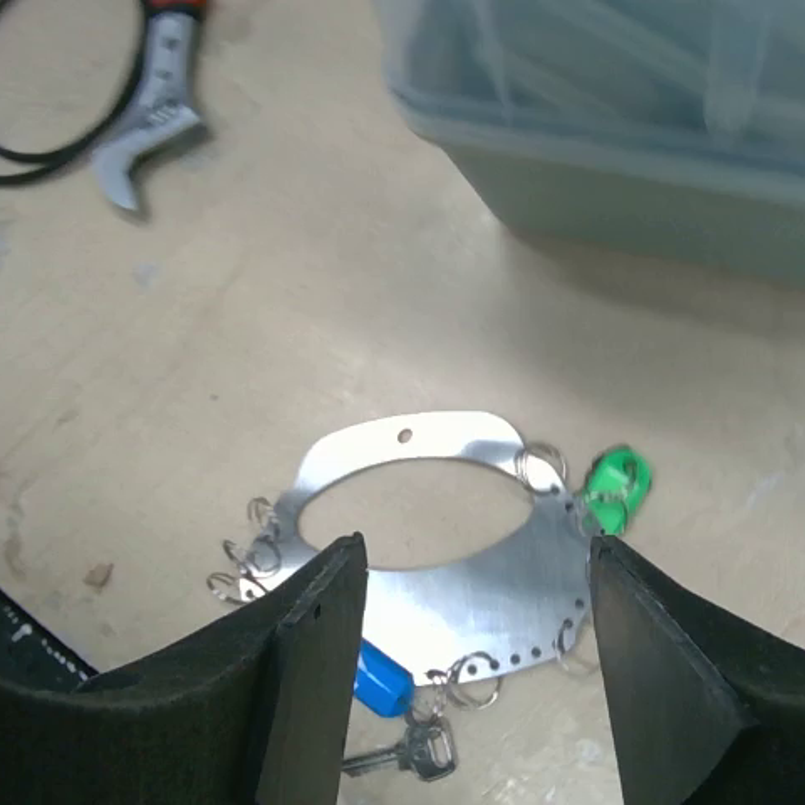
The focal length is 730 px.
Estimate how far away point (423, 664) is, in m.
0.32
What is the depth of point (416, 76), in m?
0.24
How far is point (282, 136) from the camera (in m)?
0.40
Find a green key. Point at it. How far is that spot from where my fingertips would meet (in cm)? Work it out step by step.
Where the fingertips would meet: pixel (478, 541), depth: about 14.8 cm
Green key: pixel (619, 477), depth: about 31.5 cm
Ahead = object depth - fingertip depth = 31.5 - 14.8 = 16.7 cm
Right of the fingertips: about 5.9 cm
Down from the fingertips: about 0.2 cm
Total distance = sqrt(ahead^2 + right^2 + down^2) = sqrt(16.7^2 + 5.9^2 + 0.2^2) = 17.7 cm
